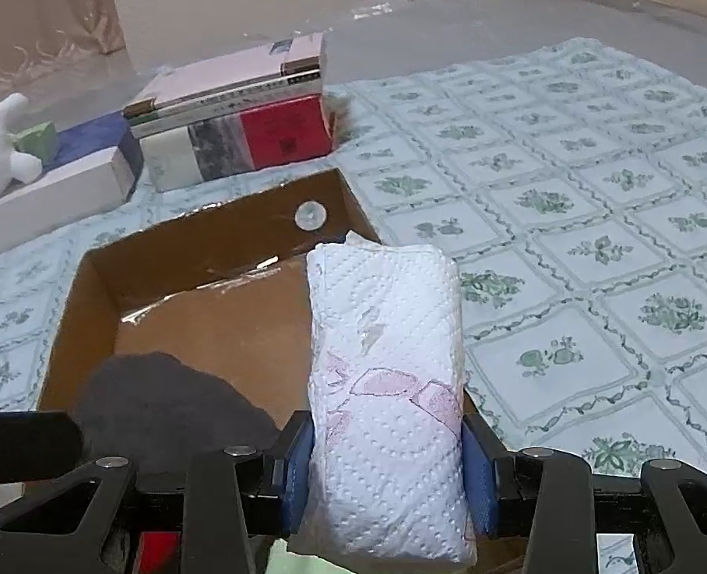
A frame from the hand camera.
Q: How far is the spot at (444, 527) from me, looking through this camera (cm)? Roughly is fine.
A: 11 centimeters
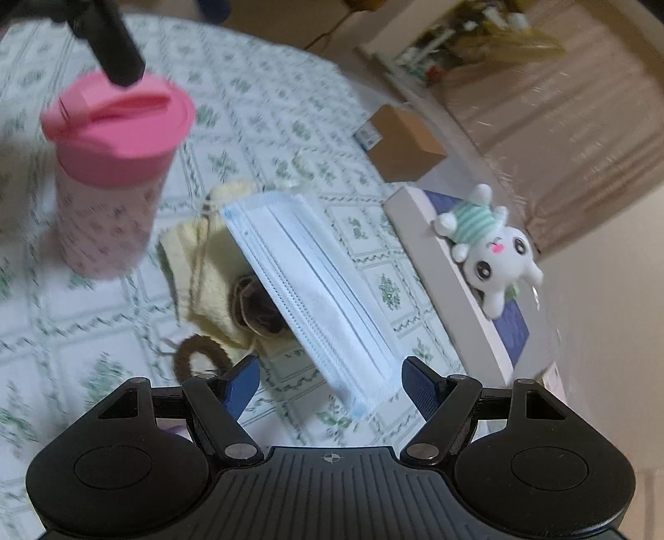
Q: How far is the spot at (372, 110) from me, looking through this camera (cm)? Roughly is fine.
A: 73 centimeters
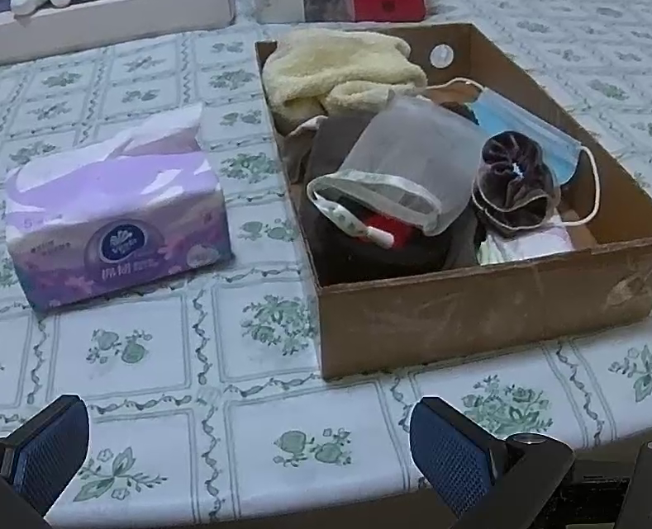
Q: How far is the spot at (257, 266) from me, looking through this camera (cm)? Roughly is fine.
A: 40 centimeters
